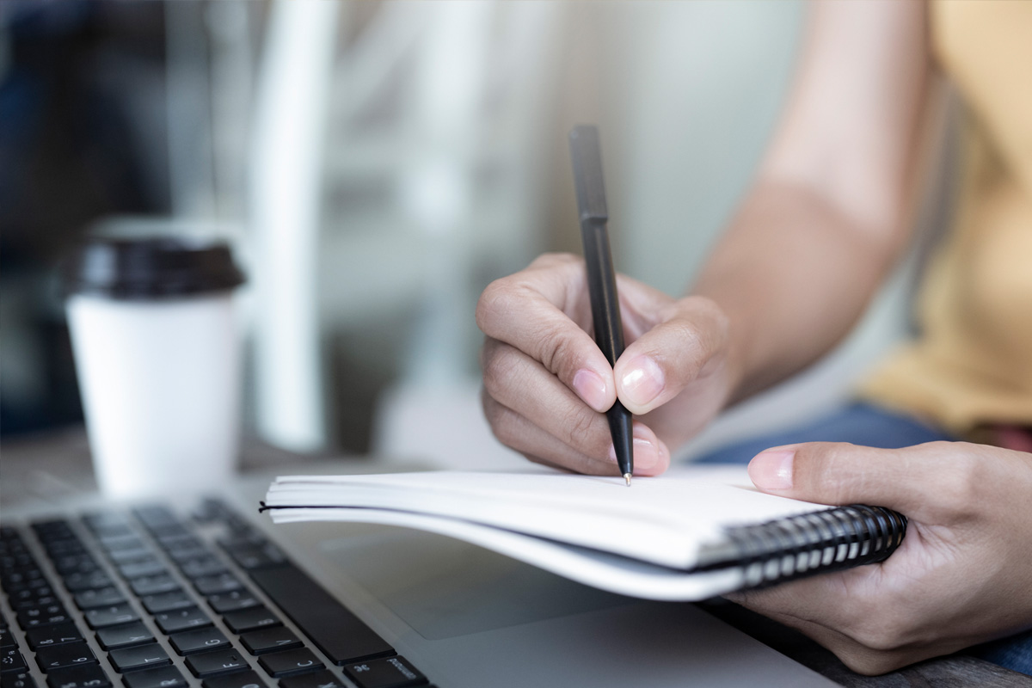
**Question:** Whats the length of the black ballpoint pen at <600, 277>
**Answer:** ~14.2 cm

**Question:** Is the black ballpoint pen at <600, 277>'s width under 2.3 cm? Answer yes or no.
**Answer:** yes

**Question:** From the camera's point of view, which is nearer: the black cup lid or the notebook?
**Answer:** the notebook

**Question:** Let me know the length of the coffee cup at <156, 361>.
**Answer:** ~12.9 cm

